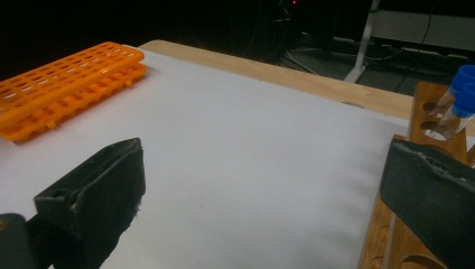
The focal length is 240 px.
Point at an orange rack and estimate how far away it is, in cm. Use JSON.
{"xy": [48, 93], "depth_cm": 35.1}
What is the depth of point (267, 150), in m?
0.299
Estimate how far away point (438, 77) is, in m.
1.495
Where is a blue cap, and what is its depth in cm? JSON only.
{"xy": [464, 103], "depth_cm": 15.7}
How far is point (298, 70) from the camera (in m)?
1.725
